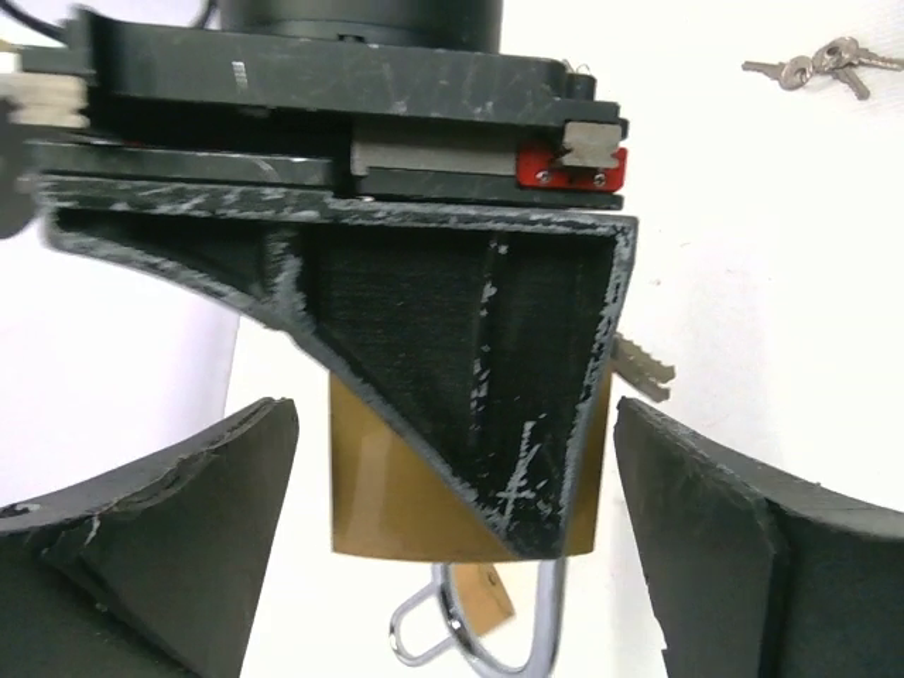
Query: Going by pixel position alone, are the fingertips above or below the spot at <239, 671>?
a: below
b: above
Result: b: above
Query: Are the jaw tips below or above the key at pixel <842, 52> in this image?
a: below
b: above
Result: a: below
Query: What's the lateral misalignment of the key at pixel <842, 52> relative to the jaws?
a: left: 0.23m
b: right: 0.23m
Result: b: right: 0.23m
